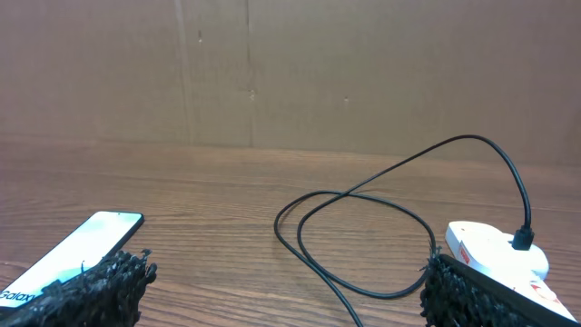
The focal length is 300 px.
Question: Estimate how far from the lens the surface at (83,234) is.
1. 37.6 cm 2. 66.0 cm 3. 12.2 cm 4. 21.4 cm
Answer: 1

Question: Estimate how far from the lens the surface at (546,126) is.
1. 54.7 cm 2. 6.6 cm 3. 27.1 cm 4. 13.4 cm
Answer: 1

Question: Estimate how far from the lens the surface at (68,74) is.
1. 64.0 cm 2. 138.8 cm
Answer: 1

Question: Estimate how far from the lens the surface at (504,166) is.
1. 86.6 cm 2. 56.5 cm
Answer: 2

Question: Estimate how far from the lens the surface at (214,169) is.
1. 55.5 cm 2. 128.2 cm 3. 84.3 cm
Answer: 1

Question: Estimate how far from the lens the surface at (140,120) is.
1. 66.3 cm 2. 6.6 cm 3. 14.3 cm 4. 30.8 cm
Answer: 1

